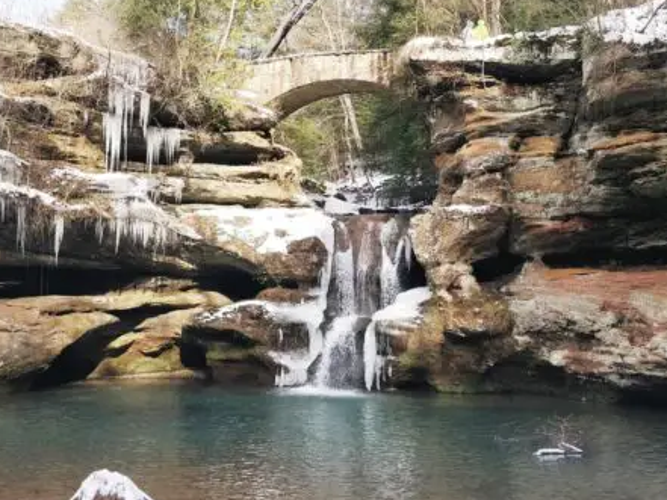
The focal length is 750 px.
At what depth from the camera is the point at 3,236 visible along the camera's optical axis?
14.2 meters

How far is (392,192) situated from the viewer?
26264 millimetres

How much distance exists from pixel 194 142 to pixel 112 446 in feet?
34.0

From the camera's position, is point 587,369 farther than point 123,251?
No

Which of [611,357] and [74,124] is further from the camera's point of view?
[74,124]

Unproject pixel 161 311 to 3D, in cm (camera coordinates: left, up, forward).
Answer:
(389, -139, 1701)

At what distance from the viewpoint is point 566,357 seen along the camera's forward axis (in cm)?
1320

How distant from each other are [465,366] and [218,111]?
8892mm

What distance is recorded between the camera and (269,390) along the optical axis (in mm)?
14740

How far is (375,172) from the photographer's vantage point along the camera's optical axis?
31051 mm

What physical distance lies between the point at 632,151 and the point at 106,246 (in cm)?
1030

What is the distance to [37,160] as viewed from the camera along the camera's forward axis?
594 inches

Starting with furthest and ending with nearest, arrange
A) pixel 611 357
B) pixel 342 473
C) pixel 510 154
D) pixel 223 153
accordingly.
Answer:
pixel 223 153 > pixel 510 154 > pixel 611 357 > pixel 342 473

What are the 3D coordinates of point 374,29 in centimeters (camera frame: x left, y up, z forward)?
(-138, 748, 2514)

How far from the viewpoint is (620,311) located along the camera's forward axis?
12762 millimetres

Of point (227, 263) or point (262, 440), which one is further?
point (227, 263)

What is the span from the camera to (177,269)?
16.8 metres

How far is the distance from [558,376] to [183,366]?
8305 mm

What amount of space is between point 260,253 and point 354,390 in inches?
144

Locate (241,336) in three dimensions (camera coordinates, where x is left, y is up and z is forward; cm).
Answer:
(192, -178, 1575)

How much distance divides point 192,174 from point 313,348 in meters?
5.42

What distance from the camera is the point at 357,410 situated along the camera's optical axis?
12426 mm

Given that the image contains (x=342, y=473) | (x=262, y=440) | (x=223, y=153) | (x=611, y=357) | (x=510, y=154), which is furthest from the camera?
(x=223, y=153)
